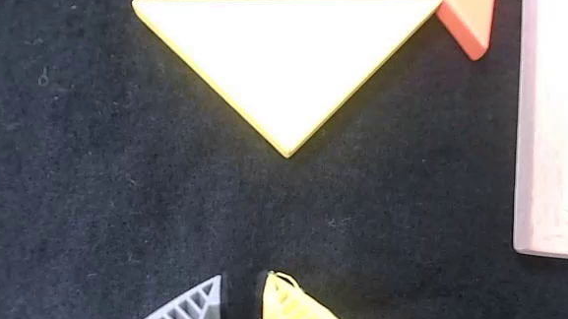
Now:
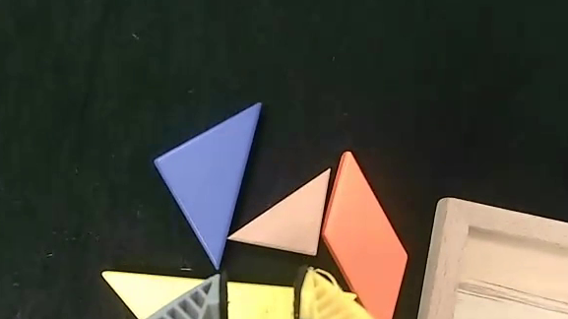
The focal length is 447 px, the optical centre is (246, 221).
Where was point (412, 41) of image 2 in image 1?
out of view
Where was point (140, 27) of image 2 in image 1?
out of view
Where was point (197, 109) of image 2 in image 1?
out of view
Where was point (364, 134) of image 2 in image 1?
out of view
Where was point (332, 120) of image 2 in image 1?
out of view
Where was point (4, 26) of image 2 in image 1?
out of view
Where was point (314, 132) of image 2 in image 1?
out of view
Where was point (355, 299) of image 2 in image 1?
[440, 14]
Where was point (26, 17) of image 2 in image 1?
out of view
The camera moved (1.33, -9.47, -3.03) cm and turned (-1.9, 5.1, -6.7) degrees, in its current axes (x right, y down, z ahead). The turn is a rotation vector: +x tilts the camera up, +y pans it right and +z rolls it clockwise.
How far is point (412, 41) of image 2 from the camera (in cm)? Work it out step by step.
Match in image 1: out of view, so can't triangulate
Depth by eye ≈ 18.6 cm
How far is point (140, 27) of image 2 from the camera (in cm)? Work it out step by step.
Match in image 1: out of view, so can't triangulate
Depth by eye ≈ 17.7 cm
